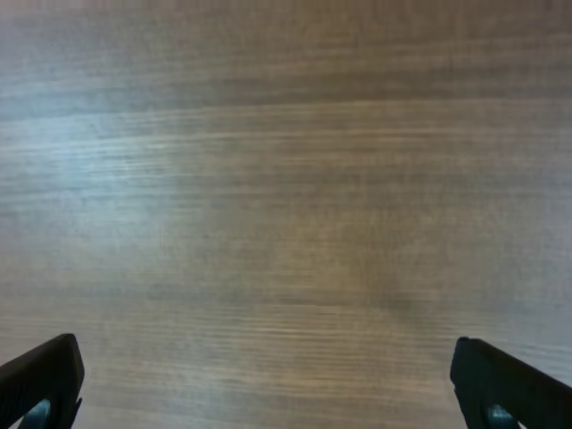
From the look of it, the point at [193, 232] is 202 millimeters from the camera.
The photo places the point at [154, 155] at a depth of 199 millimeters.
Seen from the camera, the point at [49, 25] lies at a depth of 198 millimeters.
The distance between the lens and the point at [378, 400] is 199 millimeters.
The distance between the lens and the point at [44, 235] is 215 millimeters.
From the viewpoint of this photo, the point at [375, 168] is 184 millimeters away.
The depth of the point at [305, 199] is 191 millimeters.
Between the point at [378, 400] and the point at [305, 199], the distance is 110 millimeters.
